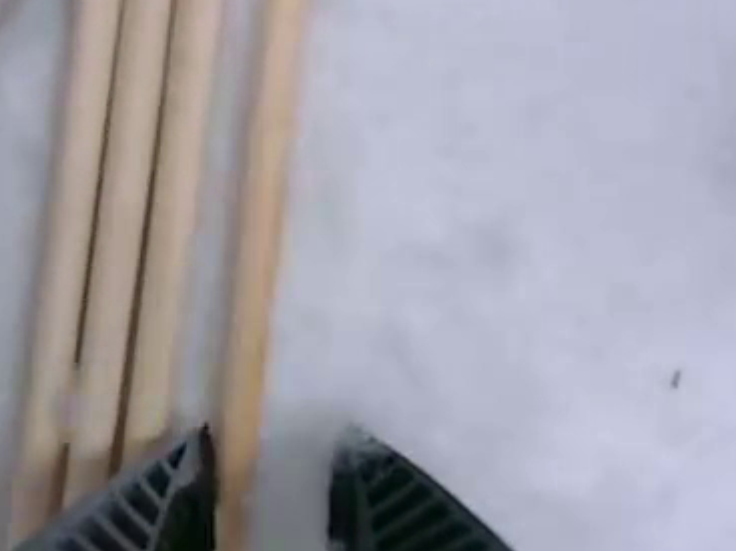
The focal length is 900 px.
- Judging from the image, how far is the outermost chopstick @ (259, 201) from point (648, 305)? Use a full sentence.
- The vector from the outermost chopstick @ (259, 201) to point (648, 305) has a length of 5.2 centimeters.
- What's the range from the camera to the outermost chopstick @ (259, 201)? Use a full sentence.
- The distance from the camera to the outermost chopstick @ (259, 201) comes out to 11.6 centimeters.
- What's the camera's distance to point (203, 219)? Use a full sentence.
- Along the camera's viewing axis, point (203, 219) is 11.7 centimeters out.
